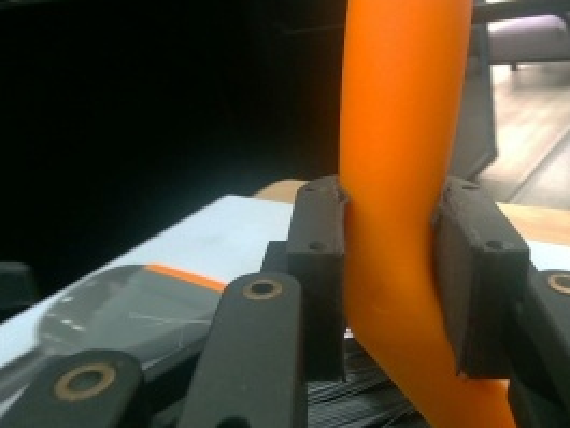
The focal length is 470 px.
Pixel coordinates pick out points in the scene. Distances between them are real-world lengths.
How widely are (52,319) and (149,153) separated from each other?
0.77 meters

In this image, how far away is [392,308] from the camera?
9.1 cm

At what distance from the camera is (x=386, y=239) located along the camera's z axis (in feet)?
0.29

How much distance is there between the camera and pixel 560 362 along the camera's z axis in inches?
2.11

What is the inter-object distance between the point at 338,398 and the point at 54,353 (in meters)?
0.23

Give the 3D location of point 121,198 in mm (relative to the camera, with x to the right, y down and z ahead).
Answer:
(-364, -34, 1126)

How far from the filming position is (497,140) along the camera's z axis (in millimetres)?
2386

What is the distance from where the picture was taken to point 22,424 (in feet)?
0.18

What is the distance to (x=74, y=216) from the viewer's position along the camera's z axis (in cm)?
105.6

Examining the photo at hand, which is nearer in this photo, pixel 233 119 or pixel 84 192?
pixel 84 192

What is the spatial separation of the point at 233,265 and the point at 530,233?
308 millimetres

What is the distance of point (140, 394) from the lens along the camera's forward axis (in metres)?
0.06

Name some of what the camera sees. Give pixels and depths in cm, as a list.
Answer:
- dustpan (112, 308): 48.9 cm
- handle (399, 125): 8.4 cm

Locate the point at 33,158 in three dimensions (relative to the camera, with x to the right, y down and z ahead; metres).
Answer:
(-0.485, -0.109, 0.992)

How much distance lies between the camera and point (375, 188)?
0.09 m

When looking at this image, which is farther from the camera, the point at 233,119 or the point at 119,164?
the point at 233,119

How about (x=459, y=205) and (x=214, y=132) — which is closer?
(x=459, y=205)

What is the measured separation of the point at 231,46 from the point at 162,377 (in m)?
1.34
